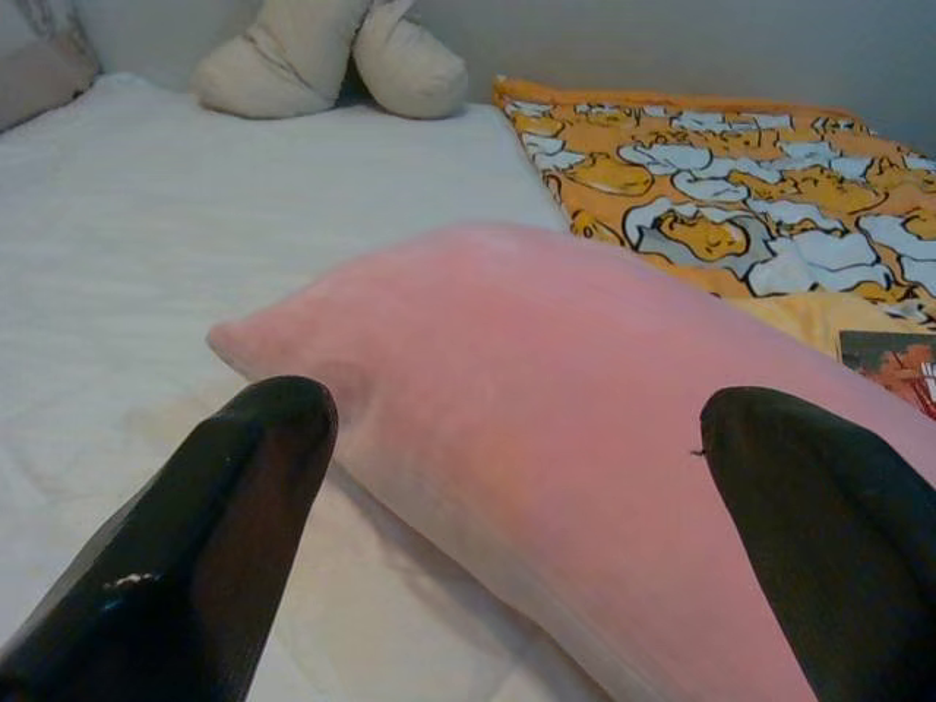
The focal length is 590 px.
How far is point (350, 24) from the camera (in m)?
1.015
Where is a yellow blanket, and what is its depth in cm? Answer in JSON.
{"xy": [752, 198], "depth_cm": 85.3}
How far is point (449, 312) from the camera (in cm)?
31.9
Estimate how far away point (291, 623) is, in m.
0.304
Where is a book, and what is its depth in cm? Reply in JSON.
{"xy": [898, 361], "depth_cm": 48.0}
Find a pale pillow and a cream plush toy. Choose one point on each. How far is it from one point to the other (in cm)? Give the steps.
Pale pillow: pixel (411, 73), depth ≈ 103.3 cm
Cream plush toy: pixel (284, 66), depth ≈ 101.3 cm
Offset in the image plane ≈ 21.8 cm
Depth offset = 103.3 − 101.3 = 2.0 cm
Straight-line distance = √(offset in the image plane² + depth offset²) = √(21.8² + 2.0²) = 21.9 cm
